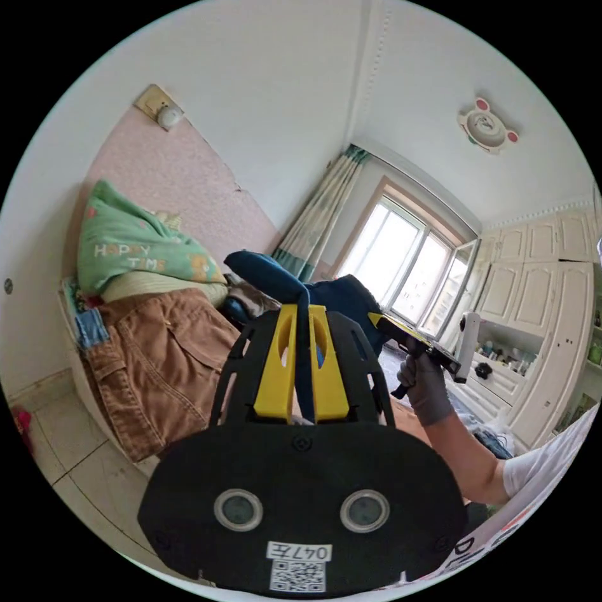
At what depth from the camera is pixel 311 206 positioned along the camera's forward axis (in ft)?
12.528

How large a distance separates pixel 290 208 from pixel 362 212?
1.950m

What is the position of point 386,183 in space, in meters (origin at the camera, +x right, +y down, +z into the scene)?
(2.254, -3.123, 3.820)

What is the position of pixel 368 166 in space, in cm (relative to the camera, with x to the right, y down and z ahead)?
(177.8, -358.7, 379.1)

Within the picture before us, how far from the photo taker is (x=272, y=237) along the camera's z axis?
3.367 metres

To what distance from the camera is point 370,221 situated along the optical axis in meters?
4.386

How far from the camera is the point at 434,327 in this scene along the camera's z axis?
12.371ft

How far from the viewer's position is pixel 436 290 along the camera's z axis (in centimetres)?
422.8

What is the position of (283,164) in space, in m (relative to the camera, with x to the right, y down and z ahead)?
(-0.241, -1.848, 2.025)

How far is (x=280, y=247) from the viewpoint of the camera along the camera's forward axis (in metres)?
3.918

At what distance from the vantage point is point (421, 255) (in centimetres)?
428.6

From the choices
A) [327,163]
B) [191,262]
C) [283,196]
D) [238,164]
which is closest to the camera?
[191,262]

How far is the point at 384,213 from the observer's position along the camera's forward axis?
4.334 meters

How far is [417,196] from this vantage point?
3.683 meters

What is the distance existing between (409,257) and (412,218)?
1.129 m

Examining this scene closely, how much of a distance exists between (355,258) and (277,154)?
336.2 centimetres

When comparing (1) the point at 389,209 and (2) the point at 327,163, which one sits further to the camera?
(1) the point at 389,209

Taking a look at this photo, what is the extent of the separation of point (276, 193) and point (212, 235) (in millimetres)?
1294

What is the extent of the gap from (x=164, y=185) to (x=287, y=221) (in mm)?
2965

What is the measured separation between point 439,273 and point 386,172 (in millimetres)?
3196

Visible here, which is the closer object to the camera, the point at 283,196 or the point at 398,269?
the point at 283,196

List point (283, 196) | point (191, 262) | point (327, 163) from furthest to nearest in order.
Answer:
point (327, 163), point (283, 196), point (191, 262)
